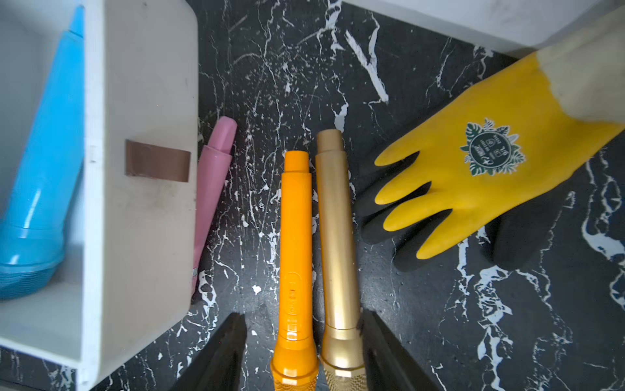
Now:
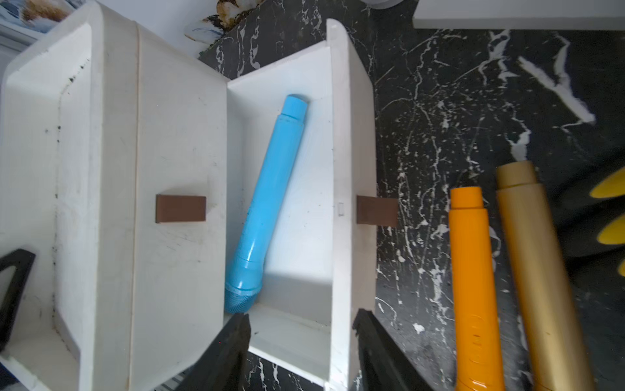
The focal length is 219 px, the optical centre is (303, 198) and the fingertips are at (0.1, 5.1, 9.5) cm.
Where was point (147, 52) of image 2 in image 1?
out of view
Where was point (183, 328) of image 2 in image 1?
out of view
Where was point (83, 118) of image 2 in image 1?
out of view
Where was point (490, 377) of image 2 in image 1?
[299, 325]
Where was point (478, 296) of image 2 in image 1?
[293, 254]
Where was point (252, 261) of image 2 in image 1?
[35, 228]
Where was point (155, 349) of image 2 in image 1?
out of view
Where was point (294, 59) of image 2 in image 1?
out of view
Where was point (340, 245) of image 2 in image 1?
[91, 199]
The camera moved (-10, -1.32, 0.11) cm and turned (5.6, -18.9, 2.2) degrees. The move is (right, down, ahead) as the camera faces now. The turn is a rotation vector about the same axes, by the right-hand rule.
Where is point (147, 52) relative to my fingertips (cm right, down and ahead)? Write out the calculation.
Same point in image 1: out of view, so can't triangulate
Estimated depth: about 15.9 cm
Right of the camera: about -11.3 cm
Down from the camera: about -9.9 cm
From the fingertips = (right, down, depth) - fingertips = (-11.3, -9.9, 15.9) - (0.1, 5.1, 9.5) = (-11.4, -15.0, 6.4) cm
Would closing now pinch that exact spot? no
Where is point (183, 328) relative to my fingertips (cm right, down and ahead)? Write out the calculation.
Same point in image 1: out of view, so can't triangulate
Estimated depth: about 18.0 cm
Right of the camera: about -9.9 cm
Down from the camera: about 10.0 cm
From the fingertips = (right, down, depth) - fingertips = (-9.9, 10.0, 18.0) - (0.1, 5.1, 9.5) = (-10.0, 4.9, 8.5) cm
Would closing now pinch that exact spot? no
